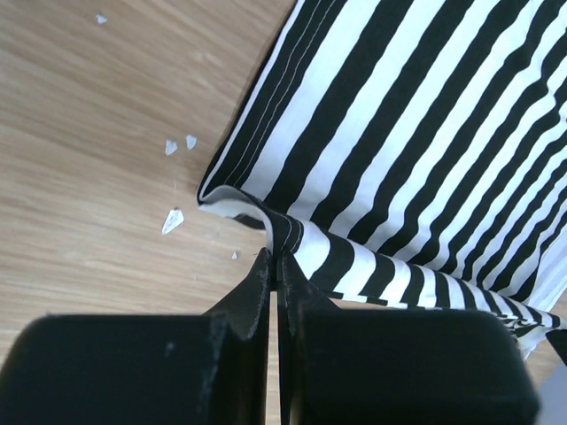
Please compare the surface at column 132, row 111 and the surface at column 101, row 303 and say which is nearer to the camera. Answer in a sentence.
It's the surface at column 132, row 111.

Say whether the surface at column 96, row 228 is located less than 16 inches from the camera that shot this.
Yep.

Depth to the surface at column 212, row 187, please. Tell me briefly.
About 7.5 inches from the camera.

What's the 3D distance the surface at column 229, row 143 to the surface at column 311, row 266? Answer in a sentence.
I get 3.1 inches.

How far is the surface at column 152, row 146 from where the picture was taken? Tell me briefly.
Maybe 6.7 inches.

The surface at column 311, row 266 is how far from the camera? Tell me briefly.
Approximately 7.4 inches.

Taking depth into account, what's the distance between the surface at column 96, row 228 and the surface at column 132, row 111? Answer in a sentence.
It comes to 2.5 inches.

